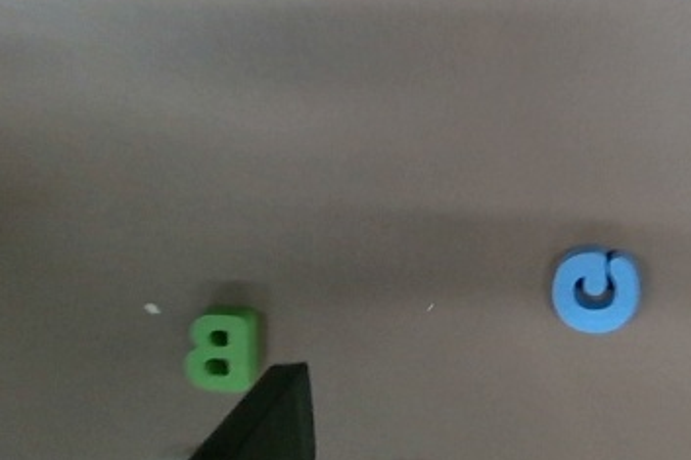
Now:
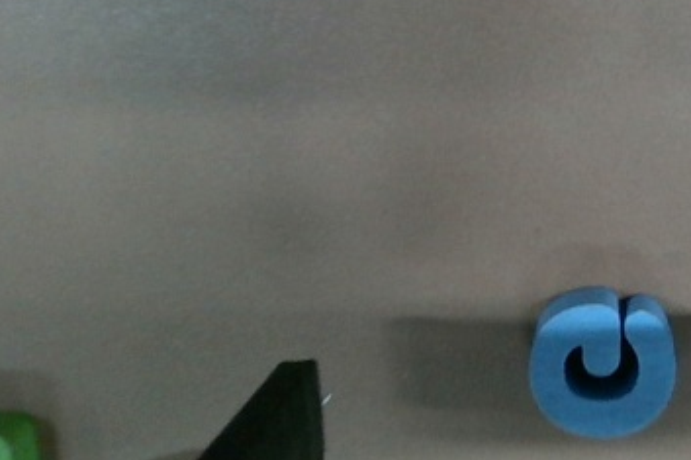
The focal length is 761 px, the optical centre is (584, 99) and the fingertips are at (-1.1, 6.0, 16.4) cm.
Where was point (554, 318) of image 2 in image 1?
[568, 259]
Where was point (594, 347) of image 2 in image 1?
[590, 278]
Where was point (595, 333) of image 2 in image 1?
[592, 270]
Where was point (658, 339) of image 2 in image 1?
[628, 275]
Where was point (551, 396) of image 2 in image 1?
[564, 304]
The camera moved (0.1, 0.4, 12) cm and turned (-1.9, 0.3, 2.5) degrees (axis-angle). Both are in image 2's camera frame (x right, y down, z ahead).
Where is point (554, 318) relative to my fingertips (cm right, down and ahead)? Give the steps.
Match in image 1: (568, 259)
Lens distortion: small
With the camera's turn undone = (568, 259) rotated by (1.9, -0.3, -2.5) degrees = (571, 233)
Shift in y = 233 - 318 = -85 px
Pixels from centre = 233 - 99 = 134 px
Depth = (focal length * move down - pixels from centre * move ahead) / shift = (761 * 0.4 - 134 * 12) / (-85) = (304.4 - 1608) / (-85) = -1303.6 / (-85) = 15.3 cm
Right of the camera = (x - centre x) * depth / focal length = (554 - 584) * 15.3 / 761 = -0.6 cm
Down from the camera = (y - centre y) * depth / focal length = (318 - 99) * 15.3 / 761 = 4.4 cm
Offset = (right, down, depth) - fingertips = (-0.6, 4.4, 15.3) - (-1.1, 6.0, 16.4) = (0.5, -1.6, -1.1) cm
Between the fingers? maybe
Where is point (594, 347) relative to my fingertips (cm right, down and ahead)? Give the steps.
Match in image 1: (590, 278)
Lens distortion: small
With the camera's turn undone = (590, 278) rotated by (1.9, -0.3, -2.5) degrees = (593, 251)
Shift in y = 251 - 347 = -96 px
Pixels from centre = 251 - 99 = 152 px
Depth = (focal length * move down - pixels from centre * move ahead) / shift = (761 * 0.4 - 152 * 12) / (-96) = (304.4 - 1824) / (-96) = -1519.6 / (-96) = 15.8 cm
Right of the camera = (x - centre x) * depth / focal length = (594 - 584) * 15.8 / 761 = 0.2 cm
Down from the camera = (y - centre y) * depth / focal length = (347 - 99) * 15.8 / 761 = 5.1 cm
Offset = (right, down, depth) - fingertips = (0.2, 5.1, 15.8) - (-1.1, 6.0, 16.4) = (1.3, -0.9, -0.6) cm
Between the fingers? yes
